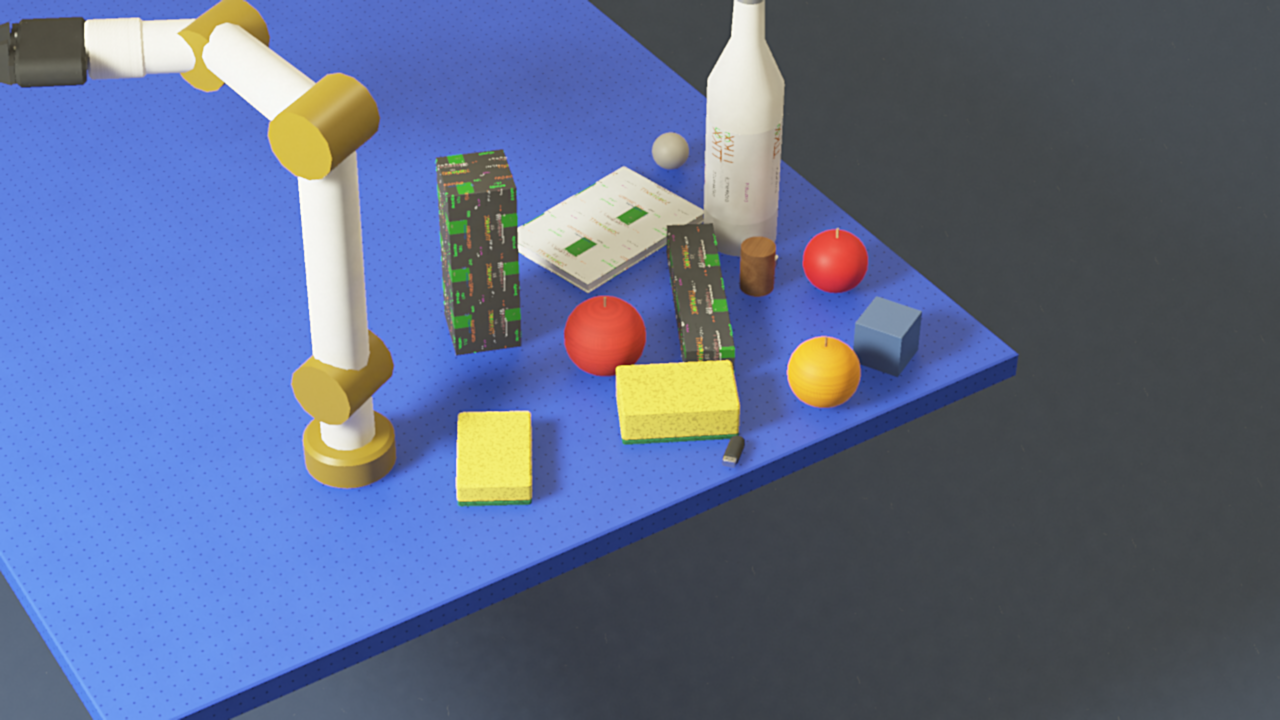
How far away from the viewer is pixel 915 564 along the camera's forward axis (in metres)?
3.029

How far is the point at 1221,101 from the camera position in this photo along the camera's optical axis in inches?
152.74

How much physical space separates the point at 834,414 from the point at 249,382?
562 mm

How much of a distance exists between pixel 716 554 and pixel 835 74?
1.171m

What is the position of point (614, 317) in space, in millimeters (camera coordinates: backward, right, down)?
(-2254, -24, -40)

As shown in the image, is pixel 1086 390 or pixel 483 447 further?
pixel 1086 390

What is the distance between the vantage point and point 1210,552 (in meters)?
3.050

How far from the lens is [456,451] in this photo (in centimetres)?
220.9

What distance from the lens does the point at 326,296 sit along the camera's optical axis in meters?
2.046

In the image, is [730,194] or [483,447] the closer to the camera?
[483,447]

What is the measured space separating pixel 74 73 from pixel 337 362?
0.365m

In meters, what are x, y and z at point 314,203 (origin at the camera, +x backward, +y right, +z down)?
(-1.985, -0.272, -0.131)

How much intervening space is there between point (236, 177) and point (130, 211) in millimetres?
121

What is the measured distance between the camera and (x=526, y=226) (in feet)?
8.097

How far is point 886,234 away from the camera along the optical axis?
3.585 metres

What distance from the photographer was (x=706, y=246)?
7.877 ft

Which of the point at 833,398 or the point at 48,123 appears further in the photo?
the point at 48,123
